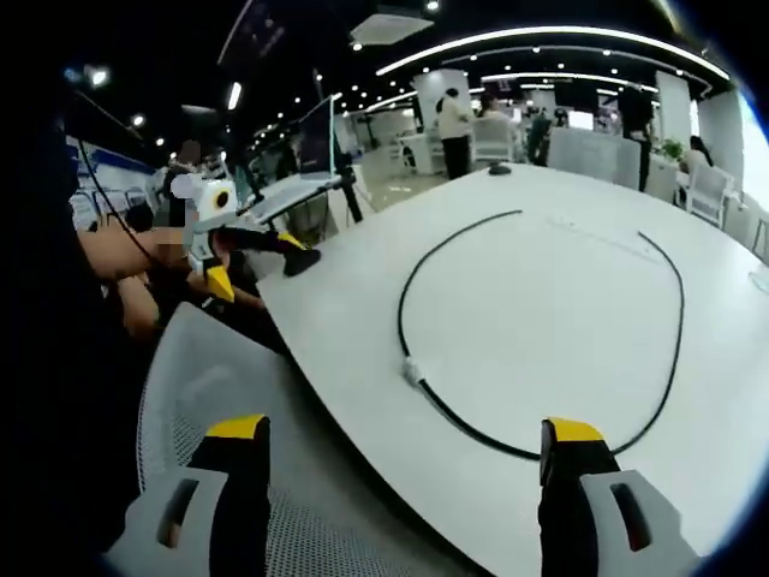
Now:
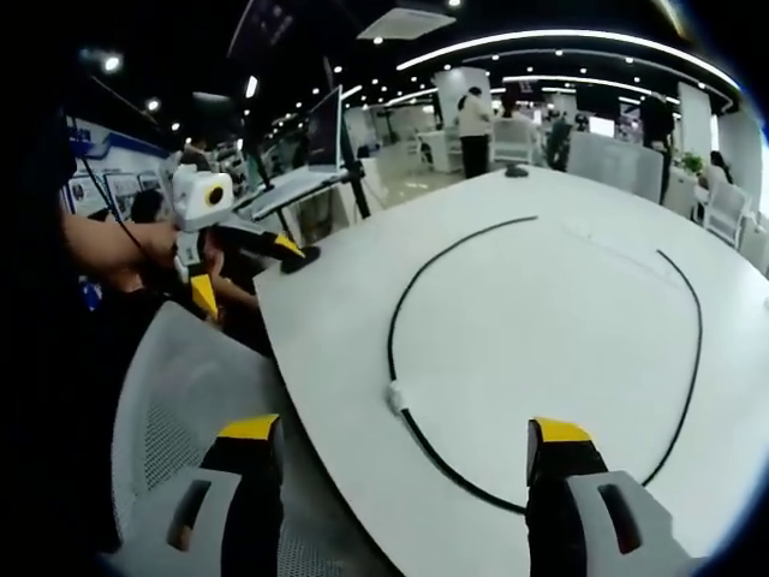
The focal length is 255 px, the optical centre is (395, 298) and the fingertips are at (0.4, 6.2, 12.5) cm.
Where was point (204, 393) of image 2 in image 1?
[227, 386]
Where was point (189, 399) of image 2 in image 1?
[213, 392]
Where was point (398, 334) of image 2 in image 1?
[406, 318]
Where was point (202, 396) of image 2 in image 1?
[225, 388]
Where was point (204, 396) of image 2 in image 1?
[227, 388]
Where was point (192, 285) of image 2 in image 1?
[209, 276]
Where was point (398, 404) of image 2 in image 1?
[415, 376]
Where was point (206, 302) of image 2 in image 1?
[224, 290]
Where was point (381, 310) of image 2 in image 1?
[388, 299]
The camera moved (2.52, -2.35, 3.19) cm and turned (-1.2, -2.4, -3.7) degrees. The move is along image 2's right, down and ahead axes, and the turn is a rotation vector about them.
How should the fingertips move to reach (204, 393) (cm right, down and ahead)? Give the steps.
Same point in image 1: (227, 386)
Lens distortion: too large to triangulate
Estimated depth ≈ 21.2 cm
Right of the camera ≈ -21.5 cm
Down from the camera ≈ 10.8 cm
From the fingertips = (right, down, depth) − fingertips = (-21.5, 10.8, 21.2) − (0.4, 6.2, 12.5) = (-21.9, 4.6, 8.7) cm
Would closing now pinch that exact spot? no
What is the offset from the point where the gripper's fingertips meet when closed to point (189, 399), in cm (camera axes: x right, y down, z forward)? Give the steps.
Same point in image 1: (213, 392)
Lens distortion: too large to triangulate
Estimated depth ≈ 18.6 cm
Right of the camera ≈ -21.8 cm
Down from the camera ≈ 10.7 cm
From the fingertips = (right, down, depth) − fingertips = (-21.8, 10.7, 18.6) − (0.4, 6.2, 12.5) = (-22.2, 4.5, 6.1) cm
Would closing now pinch that exact spot? no
